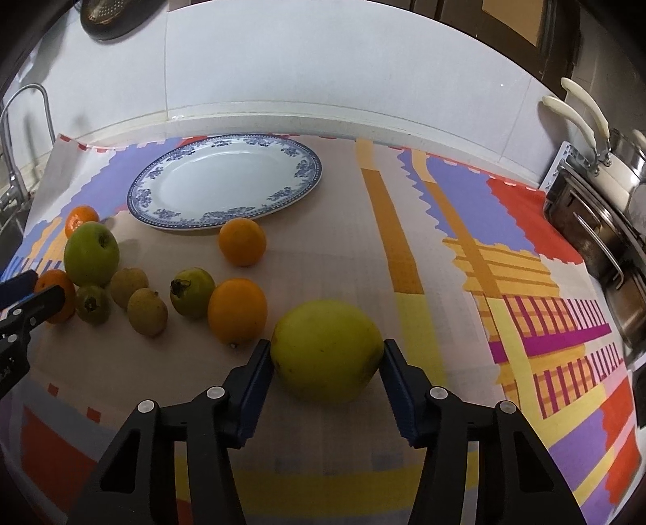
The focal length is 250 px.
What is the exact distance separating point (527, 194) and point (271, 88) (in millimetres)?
476

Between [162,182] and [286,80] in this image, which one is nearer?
[162,182]

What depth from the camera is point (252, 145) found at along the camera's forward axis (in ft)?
0.933

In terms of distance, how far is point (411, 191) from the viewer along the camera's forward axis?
0.267 meters

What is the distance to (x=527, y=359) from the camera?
140 millimetres

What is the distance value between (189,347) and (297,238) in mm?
111

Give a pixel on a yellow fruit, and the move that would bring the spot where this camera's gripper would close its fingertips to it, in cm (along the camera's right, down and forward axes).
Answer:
(326, 349), offset (-0.1, -1.0, -3.9)

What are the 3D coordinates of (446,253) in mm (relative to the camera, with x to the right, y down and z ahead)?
(107, -22, 204)

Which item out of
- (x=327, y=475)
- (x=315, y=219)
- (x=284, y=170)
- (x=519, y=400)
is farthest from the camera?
(x=284, y=170)

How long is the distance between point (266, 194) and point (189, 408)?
0.189m

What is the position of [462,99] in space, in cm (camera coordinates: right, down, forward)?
(20.9, -27.3, 26.7)

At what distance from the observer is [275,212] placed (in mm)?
205

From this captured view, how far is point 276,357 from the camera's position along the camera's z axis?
3.85 inches

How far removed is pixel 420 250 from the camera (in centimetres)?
20.0

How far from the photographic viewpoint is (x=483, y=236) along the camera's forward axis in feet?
0.769

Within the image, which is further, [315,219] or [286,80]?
[286,80]

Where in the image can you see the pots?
[606, 225]

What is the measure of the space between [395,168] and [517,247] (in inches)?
7.56

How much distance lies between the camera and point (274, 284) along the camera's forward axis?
0.157 m
